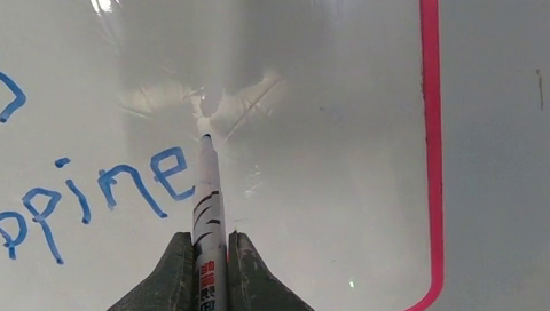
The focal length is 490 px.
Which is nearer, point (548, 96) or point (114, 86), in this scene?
point (114, 86)

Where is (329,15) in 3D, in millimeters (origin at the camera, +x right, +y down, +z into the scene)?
(18, -49, 180)

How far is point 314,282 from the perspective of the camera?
246 mm

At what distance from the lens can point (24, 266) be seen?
0.740 ft

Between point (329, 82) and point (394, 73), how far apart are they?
0.079ft

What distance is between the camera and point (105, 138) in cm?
19.5

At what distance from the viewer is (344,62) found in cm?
18.8

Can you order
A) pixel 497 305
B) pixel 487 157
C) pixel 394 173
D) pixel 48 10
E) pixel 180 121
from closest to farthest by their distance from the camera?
pixel 48 10 < pixel 180 121 < pixel 394 173 < pixel 497 305 < pixel 487 157

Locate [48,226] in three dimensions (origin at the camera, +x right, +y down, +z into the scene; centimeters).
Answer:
(-10.4, 3.3, 21.5)

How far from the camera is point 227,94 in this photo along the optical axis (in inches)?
7.51

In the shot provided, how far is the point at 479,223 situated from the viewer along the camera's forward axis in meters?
0.30

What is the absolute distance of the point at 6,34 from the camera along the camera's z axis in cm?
17.1

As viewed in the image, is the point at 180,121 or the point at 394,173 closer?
the point at 180,121

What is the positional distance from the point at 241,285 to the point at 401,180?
0.445 ft

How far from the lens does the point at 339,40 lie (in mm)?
184

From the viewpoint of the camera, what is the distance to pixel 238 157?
20.6 centimetres

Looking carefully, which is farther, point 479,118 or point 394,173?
point 479,118

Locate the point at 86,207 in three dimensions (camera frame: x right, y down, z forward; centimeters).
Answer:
(-8.4, 2.3, 21.1)

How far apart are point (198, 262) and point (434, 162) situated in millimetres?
135

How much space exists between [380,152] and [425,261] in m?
0.07

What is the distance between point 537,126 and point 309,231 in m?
0.17

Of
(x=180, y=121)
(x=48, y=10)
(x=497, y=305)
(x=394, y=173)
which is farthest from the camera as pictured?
(x=497, y=305)

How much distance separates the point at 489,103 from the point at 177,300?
0.28 metres
